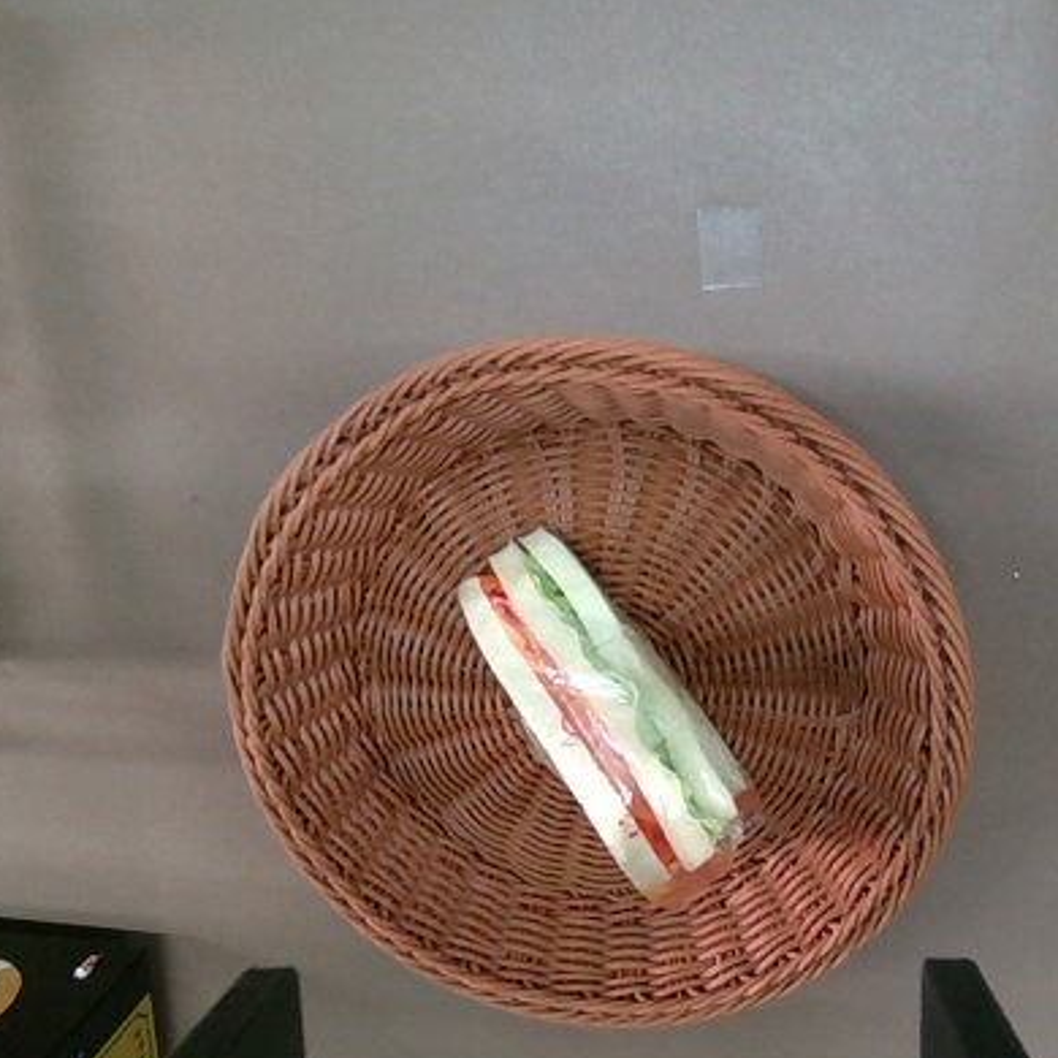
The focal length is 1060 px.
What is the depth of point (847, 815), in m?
0.450
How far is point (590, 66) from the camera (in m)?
0.398
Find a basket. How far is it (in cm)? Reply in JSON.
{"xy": [354, 741], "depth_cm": 46.9}
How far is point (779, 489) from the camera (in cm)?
42.8
